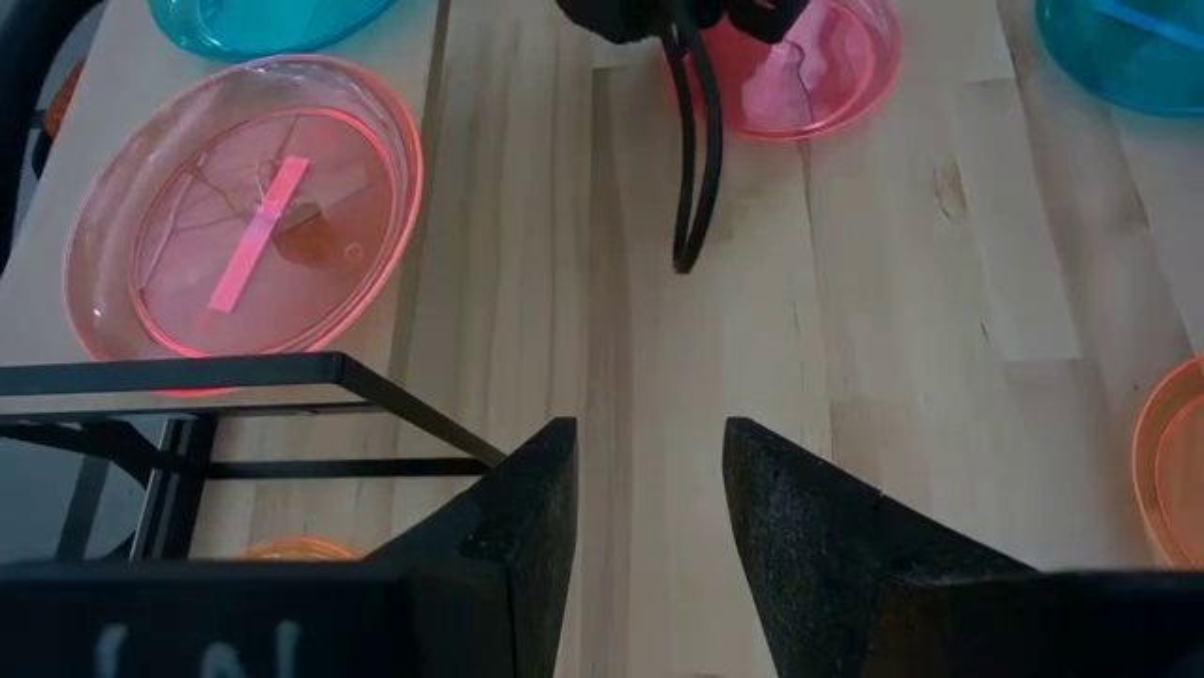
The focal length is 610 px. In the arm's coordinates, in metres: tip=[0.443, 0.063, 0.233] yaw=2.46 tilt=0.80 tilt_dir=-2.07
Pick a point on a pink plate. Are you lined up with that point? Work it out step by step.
Pink plate: at (245, 223)
Going straight down, the gripper lands at: (712, 567)
Error right in the picture ≈ -0.177 m
Error up in the picture ≈ 0.124 m
Picture right, in the arm's axes = (cos(yaw), sin(yaw)) = (cos(2.46), sin(2.46)) = (-0.777, 0.630)
Picture up, in the arm's axes = (-sin(yaw), cos(yaw)) = (-0.630, -0.777)
Move = error right × picture right + error up × picture up = -0.177 × (-0.777, 0.630) + 0.124 × (-0.630, -0.777) = (0.059, -0.208) m
Target = tip + move = (0.443, 0.063) + (0.059, -0.208) = (0.502, -0.145) m
Length of the move = √(0.059² + (-0.208)²) = 0.216 m
Lined up (within 0.02 m)? 0.216 ≥ 0.02, so no
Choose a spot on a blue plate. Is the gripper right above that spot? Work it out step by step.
Blue plate: at (228, 29)
Going straight down, the gripper lands at: (712, 567)
Error right in the picture ≈ -0.207 m
Error up in the picture ≈ 0.233 m
Picture right, in the arm's axes = (cos(yaw), sin(yaw)) = (cos(2.46), sin(2.46)) = (-0.777, 0.630)
Picture up, in the arm's axes = (-sin(yaw), cos(yaw)) = (-0.630, -0.777)
Move = error right × picture right + error up × picture up = -0.207 × (-0.777, 0.630) + 0.233 × (-0.630, -0.777) = (0.014, -0.311) m
Target = tip + move = (0.443, 0.063) + (0.014, -0.311) = (0.457, -0.248) m
Length of the move = √(0.014² + (-0.311)²) = 0.311 m
Lined up (within 0.02 m)? 0.311 ≥ 0.02, so no
